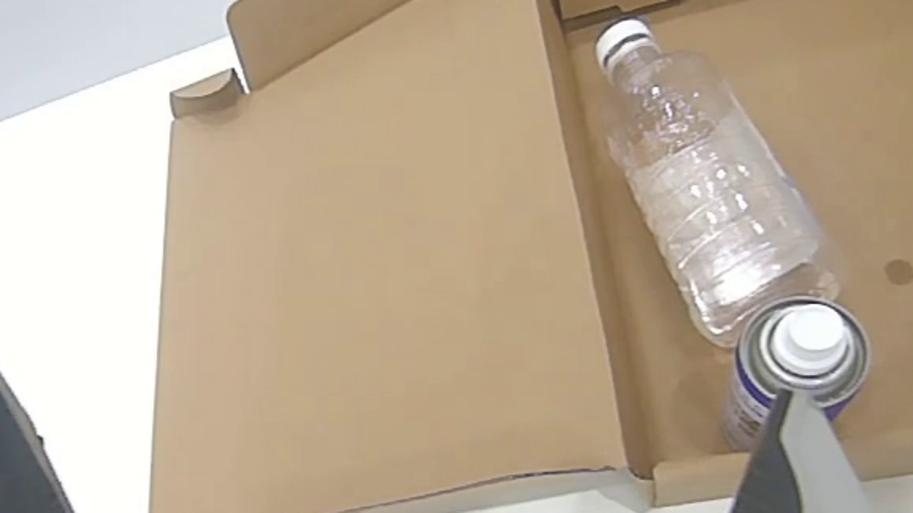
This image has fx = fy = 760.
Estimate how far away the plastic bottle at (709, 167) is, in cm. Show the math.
Physical span ≈ 6.3 cm
Edge pixels: (637, 203), (766, 139)
Span in pixels = √((766 − 637)² + (203 − 139)²) = 144 px
Distance = focal length × physical span / span in pixels = 760 × 6.3 / 144 = 33.2 cm
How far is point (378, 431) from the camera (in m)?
0.37
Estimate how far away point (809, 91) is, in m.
0.41
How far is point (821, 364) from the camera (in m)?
0.26
